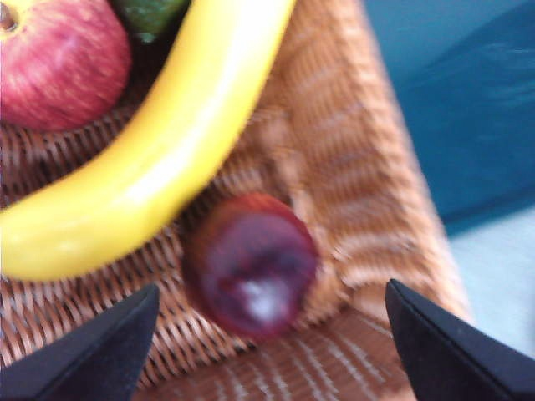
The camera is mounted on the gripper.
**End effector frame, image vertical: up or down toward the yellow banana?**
Up.

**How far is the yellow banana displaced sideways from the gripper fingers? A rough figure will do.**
Left: 6 cm.

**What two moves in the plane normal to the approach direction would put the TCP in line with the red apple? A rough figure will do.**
Left: 8 cm, up: 7 cm.

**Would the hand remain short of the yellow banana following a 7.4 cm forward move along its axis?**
No.

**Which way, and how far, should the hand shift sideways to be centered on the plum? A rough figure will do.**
Left: 1 cm.

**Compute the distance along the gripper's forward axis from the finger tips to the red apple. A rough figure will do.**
Approximately 4 cm.

